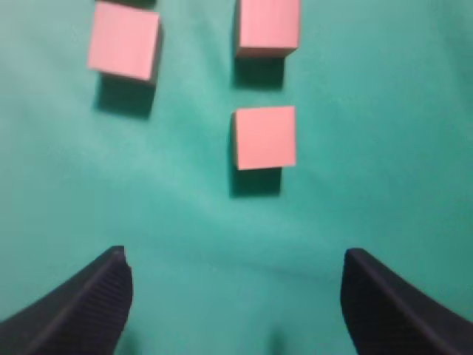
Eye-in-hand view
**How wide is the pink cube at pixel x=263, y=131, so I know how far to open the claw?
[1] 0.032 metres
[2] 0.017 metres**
[1]

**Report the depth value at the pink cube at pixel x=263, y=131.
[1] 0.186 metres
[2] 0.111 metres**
[1]

